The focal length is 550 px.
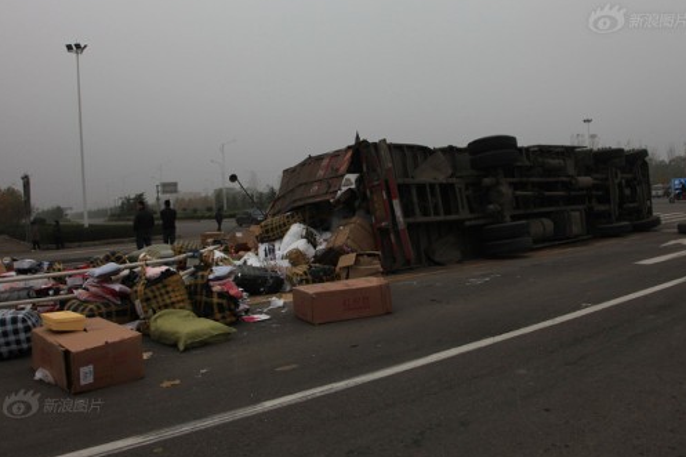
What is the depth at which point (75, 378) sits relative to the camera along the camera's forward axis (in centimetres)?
445

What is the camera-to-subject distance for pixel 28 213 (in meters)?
29.7

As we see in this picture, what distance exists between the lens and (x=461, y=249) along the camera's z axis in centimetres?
1239

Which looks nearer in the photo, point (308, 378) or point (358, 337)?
point (308, 378)

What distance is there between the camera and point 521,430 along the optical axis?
342 cm

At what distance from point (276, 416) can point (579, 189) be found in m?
13.1

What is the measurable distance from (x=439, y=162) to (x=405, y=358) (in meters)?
7.86

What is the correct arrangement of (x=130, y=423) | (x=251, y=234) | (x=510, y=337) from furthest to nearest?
(x=251, y=234) → (x=510, y=337) → (x=130, y=423)

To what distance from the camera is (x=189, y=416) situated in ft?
12.8

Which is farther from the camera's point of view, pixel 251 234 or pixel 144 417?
pixel 251 234

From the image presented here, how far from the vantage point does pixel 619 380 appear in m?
4.16

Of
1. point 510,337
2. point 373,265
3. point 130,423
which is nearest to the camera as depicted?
point 130,423

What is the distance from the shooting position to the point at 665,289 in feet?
24.3

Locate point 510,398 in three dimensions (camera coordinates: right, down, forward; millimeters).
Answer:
(1172, 1189, 3914)

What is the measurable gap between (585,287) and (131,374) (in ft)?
19.8

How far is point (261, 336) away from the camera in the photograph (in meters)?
6.19

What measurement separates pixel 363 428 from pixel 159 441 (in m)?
1.28

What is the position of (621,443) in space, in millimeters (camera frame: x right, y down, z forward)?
(1592, 1227, 3189)

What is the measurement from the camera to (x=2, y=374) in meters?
5.20

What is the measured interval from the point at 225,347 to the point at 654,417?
3.92m

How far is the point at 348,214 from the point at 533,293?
196 inches

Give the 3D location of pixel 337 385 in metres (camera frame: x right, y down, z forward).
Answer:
(-0.04, 1.22, 4.33)

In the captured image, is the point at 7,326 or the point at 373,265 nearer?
the point at 7,326
